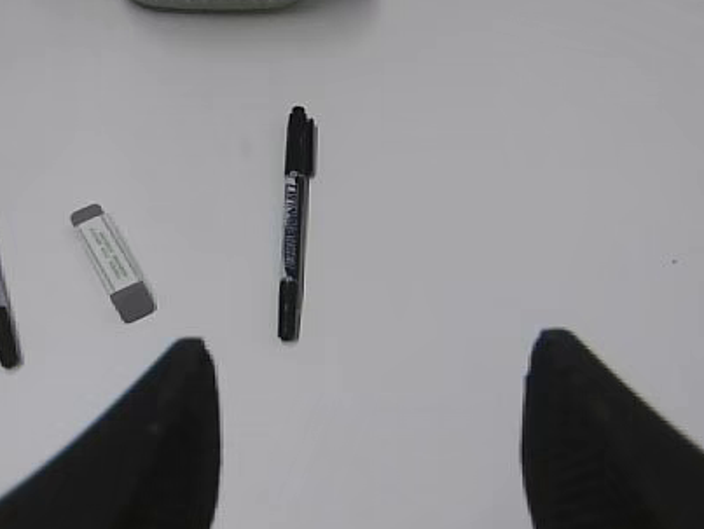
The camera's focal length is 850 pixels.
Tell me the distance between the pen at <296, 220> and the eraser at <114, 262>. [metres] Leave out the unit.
0.085

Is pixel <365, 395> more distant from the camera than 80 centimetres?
no

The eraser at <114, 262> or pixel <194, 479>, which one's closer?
pixel <194, 479>

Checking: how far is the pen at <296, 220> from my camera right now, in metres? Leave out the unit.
0.410

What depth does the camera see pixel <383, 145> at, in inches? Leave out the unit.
17.6

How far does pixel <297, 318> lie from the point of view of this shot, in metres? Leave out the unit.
0.386

